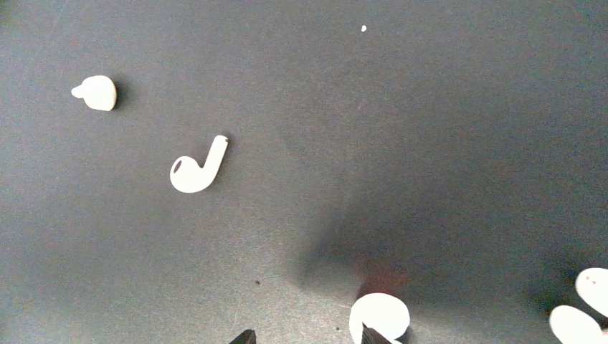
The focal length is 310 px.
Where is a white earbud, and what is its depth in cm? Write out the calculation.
Pixel: (193, 178)
Edges: (172, 184), (223, 155)
Apparent size = sqrt((223 - 172)^2 + (184 - 155)^2) = 59 px
Real size ≈ 2.6 cm
Depth = focal length * real size / apparent size = 310 * 2.6 / 59 = 13.7 cm
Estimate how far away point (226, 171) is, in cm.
14.7
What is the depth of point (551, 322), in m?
0.100
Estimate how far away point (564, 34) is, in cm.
10.6
